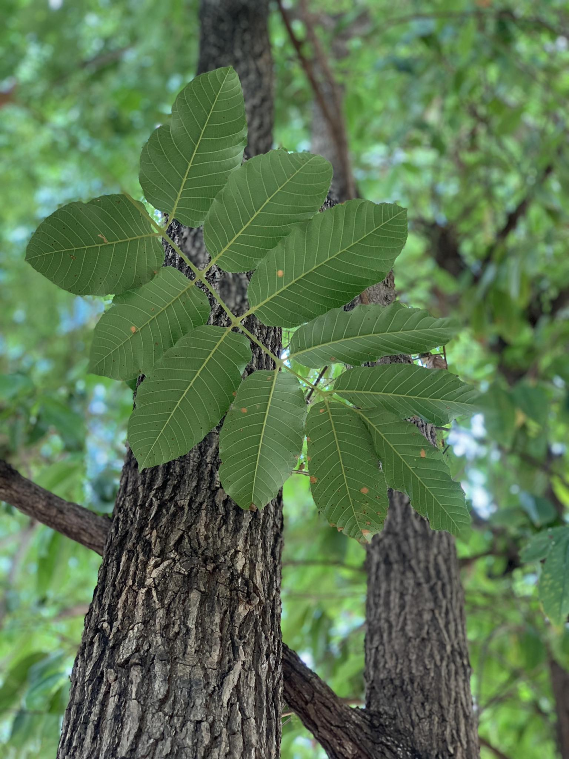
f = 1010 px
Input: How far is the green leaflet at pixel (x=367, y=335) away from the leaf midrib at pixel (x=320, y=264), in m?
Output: 0.053m
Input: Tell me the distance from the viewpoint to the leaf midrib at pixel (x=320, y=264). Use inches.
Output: 23.1in
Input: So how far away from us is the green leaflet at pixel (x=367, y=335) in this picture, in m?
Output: 0.604m
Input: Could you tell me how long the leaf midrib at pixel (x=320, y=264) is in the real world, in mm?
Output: 110mm
